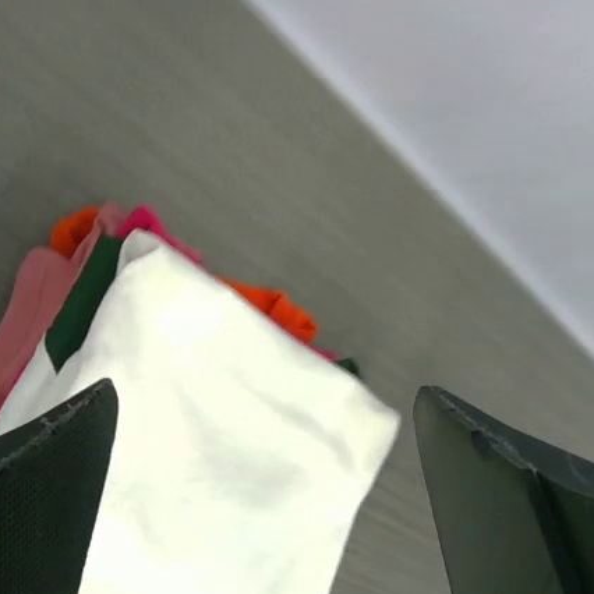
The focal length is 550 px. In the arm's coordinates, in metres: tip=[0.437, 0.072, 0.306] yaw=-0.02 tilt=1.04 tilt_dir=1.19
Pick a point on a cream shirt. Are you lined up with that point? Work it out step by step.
Cream shirt: at (221, 463)
Where the gripper would land if it went straight down: (107, 375)
Offset right in the image: about 0.078 m
Offset up in the image: about -0.057 m
Image right, in the arm's axes = (cos(yaw), sin(yaw)) = (cos(-0.02), sin(-0.02)) = (1.000, -0.020)
Image up, in the arm's axes = (-sin(yaw), cos(yaw)) = (0.020, 1.000)
Move = offset right * image right + offset up * image up = 0.078 * (1.000, -0.020) + (-0.057) * (0.020, 1.000) = (0.077, -0.059) m
New position = tip + move = (0.437, 0.072) + (0.077, -0.059) = (0.514, 0.013) m
Distance to move = sqrt(0.077^2 + (-0.059)^2) = 0.097 m
Lined up (within 0.02 m)? 0.097 >= 0.02, so no
